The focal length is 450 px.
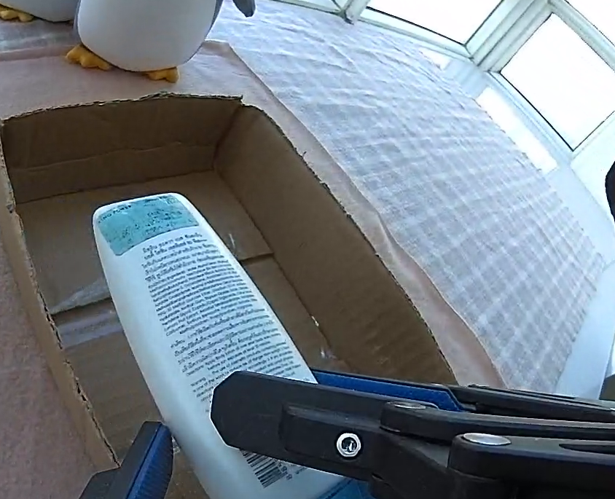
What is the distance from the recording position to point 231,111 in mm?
285

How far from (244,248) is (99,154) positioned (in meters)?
0.109

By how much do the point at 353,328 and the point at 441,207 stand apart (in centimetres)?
27.7

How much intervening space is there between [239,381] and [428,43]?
1.219m

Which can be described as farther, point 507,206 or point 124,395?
point 507,206

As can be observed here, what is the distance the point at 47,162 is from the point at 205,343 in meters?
0.171

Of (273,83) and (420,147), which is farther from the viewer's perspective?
(420,147)

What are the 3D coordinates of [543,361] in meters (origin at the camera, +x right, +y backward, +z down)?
(0.258, -0.425, 0.111)

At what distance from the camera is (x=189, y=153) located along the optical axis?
292 millimetres

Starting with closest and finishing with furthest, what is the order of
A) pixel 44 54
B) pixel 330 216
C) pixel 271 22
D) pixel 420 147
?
pixel 330 216 → pixel 44 54 → pixel 420 147 → pixel 271 22

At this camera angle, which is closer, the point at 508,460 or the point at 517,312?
the point at 508,460

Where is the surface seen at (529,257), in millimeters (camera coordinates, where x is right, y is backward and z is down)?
(301, -557, 2)

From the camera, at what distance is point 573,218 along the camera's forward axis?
839 mm

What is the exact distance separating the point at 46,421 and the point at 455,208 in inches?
18.43

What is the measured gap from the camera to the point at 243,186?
306mm

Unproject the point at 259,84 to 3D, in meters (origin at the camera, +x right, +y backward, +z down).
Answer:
(-0.047, -0.448, -0.174)

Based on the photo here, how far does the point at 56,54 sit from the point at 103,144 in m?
0.181

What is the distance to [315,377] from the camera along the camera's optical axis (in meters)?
0.132

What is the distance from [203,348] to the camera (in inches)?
4.56

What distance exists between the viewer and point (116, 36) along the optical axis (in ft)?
1.036

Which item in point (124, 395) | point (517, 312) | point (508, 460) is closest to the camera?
point (508, 460)

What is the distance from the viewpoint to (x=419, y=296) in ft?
1.184

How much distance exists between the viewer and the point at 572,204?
912mm
